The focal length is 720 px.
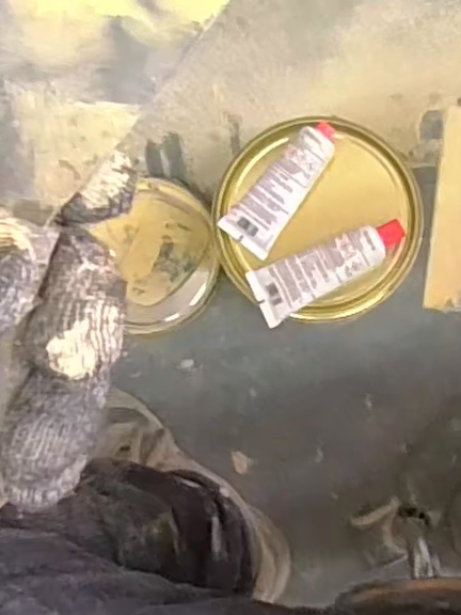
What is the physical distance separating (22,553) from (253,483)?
339 mm

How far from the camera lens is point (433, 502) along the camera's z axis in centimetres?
64.8

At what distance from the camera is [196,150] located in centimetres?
69.5

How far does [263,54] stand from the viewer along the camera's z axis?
0.702m

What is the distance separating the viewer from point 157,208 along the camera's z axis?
69.4cm

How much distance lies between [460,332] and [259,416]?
20.1cm

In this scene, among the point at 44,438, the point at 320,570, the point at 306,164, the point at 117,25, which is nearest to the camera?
the point at 117,25

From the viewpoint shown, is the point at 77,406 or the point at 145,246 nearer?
the point at 77,406

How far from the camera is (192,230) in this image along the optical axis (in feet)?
2.259

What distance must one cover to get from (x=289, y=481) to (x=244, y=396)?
0.087 m

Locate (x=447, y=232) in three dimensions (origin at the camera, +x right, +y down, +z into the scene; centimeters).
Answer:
(15.4, -5.3, 50.1)

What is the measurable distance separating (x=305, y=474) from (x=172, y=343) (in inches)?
6.80

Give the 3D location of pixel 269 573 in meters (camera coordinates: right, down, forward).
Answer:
(0.033, 0.219, 0.605)

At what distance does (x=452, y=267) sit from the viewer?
50.1 cm

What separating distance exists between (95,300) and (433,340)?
1.725ft

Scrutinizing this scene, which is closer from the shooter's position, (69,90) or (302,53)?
(69,90)

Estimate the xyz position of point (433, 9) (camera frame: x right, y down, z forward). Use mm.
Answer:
(200, -294, 686)

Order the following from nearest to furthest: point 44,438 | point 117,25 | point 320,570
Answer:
point 117,25
point 44,438
point 320,570

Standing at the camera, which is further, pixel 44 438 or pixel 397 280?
pixel 397 280

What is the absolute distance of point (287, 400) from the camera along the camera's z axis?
26.43 inches

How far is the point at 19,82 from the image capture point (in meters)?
0.177

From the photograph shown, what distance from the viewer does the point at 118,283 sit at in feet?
0.635

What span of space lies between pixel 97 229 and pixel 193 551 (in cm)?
32.7
